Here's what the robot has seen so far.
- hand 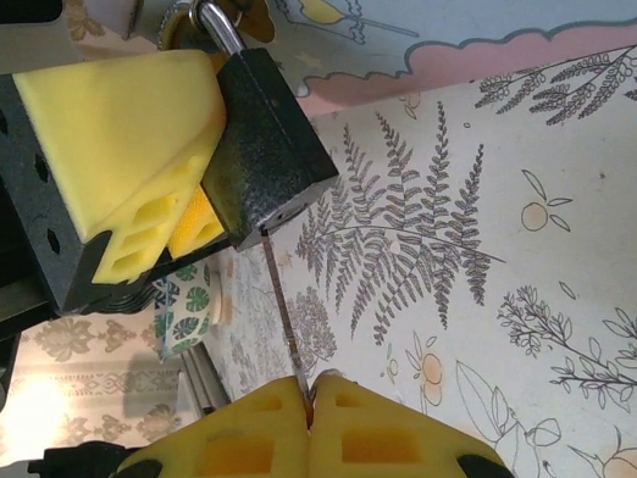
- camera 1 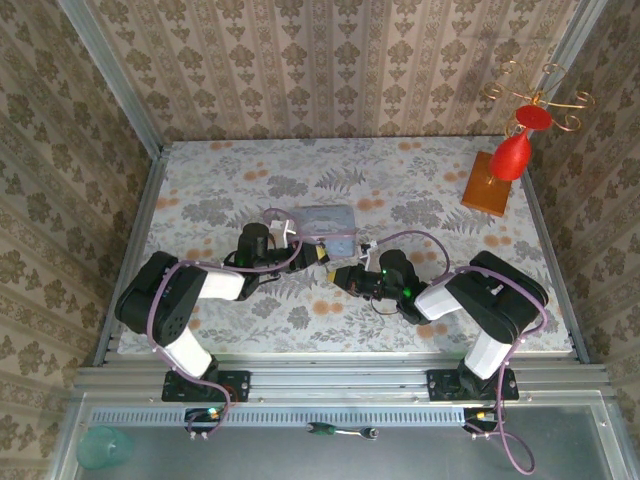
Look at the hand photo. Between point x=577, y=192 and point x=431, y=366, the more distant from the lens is point x=431, y=366.
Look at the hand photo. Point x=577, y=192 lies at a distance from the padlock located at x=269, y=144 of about 0.081 m.
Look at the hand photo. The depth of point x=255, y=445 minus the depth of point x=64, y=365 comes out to -0.566 m.
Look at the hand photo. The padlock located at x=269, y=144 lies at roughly 0.084 m from the camera.
